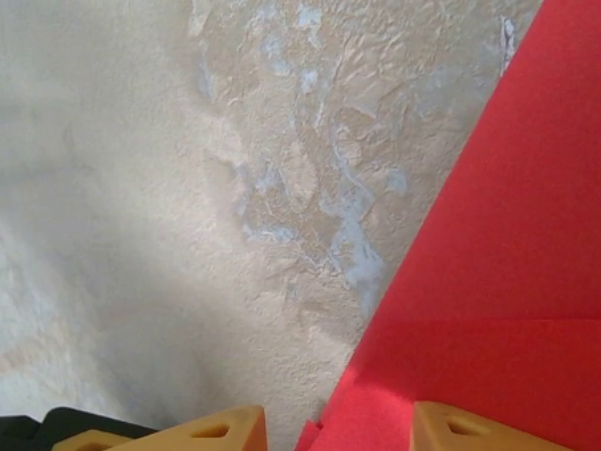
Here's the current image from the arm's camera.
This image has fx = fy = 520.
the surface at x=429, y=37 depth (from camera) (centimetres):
8
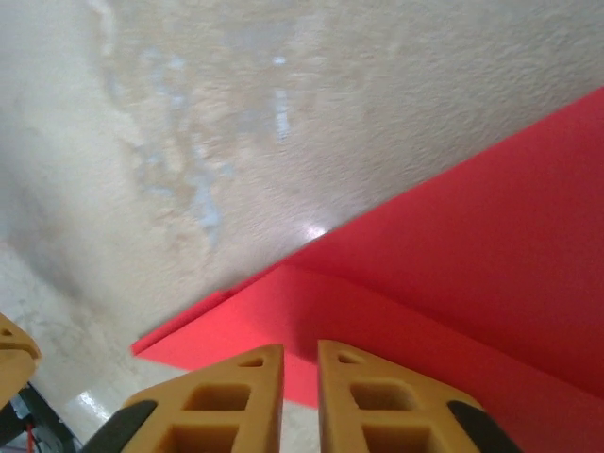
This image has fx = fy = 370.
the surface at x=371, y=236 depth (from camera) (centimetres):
8
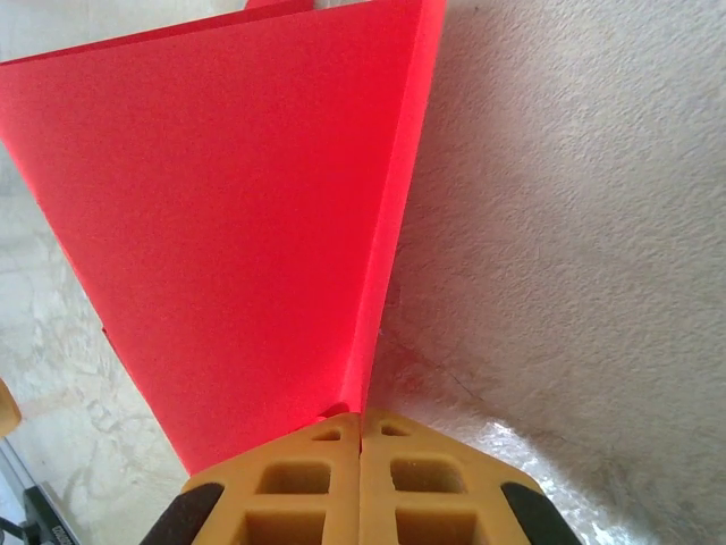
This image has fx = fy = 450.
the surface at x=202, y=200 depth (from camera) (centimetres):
10
